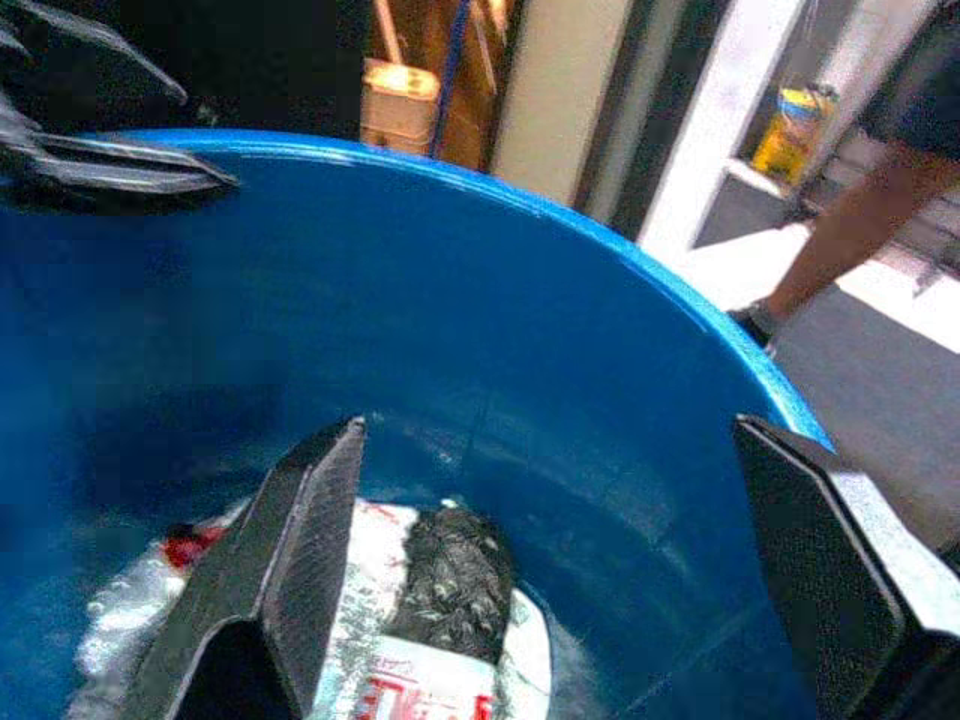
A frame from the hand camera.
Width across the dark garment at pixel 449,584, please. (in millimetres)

57 millimetres

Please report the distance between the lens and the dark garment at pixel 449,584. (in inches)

12.2 inches

